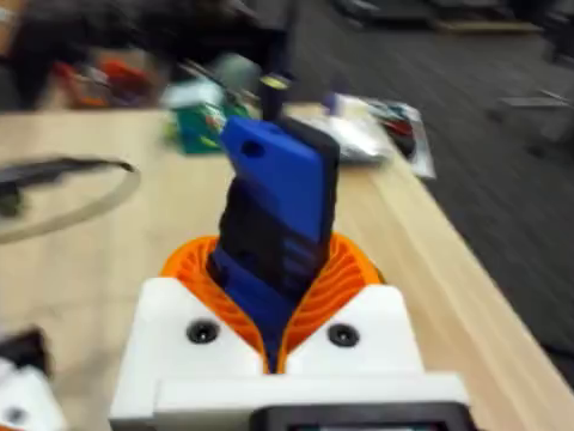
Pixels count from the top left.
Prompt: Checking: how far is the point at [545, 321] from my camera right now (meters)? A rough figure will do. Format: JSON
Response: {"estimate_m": 1.84}

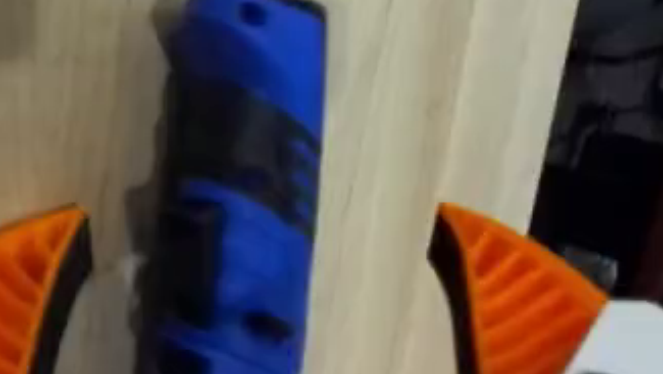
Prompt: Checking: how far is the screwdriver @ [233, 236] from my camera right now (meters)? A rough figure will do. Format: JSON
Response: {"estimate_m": 0.20}

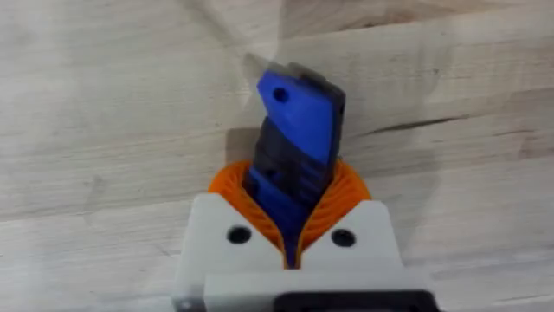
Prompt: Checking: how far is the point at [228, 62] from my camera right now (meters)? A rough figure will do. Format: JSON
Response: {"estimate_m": 0.17}

